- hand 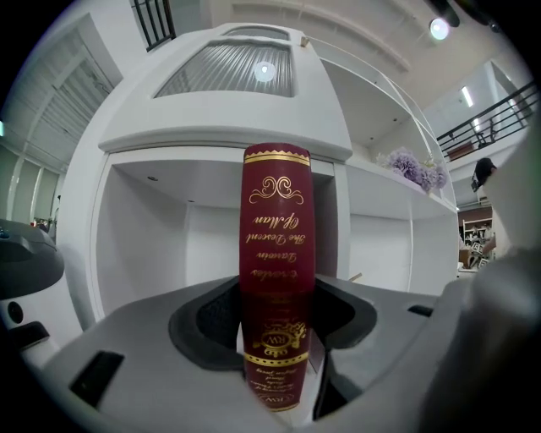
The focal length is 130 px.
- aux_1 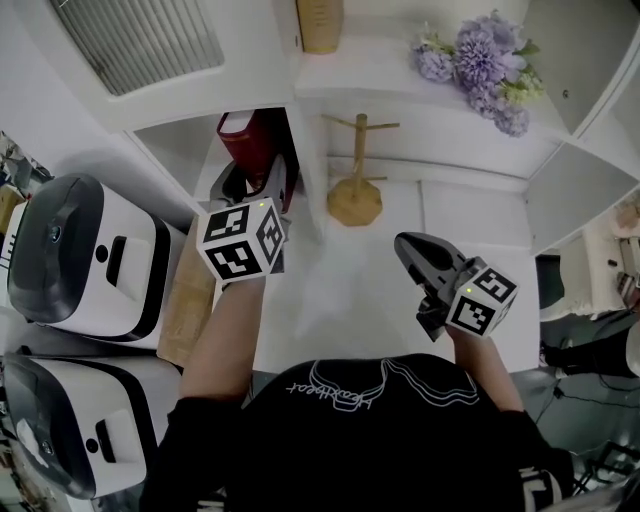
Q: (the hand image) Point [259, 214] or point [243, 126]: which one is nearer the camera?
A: Point [259, 214].
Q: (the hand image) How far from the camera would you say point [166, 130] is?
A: Around 8.3 cm.
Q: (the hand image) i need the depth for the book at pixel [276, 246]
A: Around 6.4 cm.
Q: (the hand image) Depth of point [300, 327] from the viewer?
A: Around 6.2 cm.
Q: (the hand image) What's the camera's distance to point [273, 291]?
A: Around 6.1 cm.
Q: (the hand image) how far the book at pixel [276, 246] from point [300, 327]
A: Around 5.5 cm.
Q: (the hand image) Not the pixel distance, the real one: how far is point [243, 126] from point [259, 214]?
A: Around 8.0 cm.
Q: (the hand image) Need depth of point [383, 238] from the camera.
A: Around 41.2 cm.
